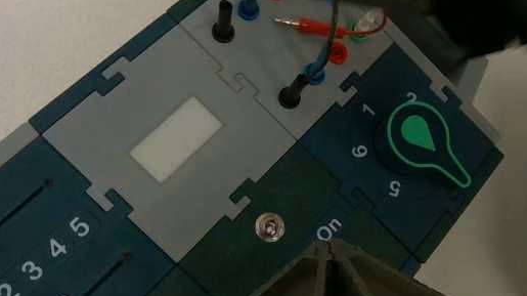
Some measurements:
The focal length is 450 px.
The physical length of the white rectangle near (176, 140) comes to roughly 4.9 cm.
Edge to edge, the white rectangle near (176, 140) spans 2.5 cm.
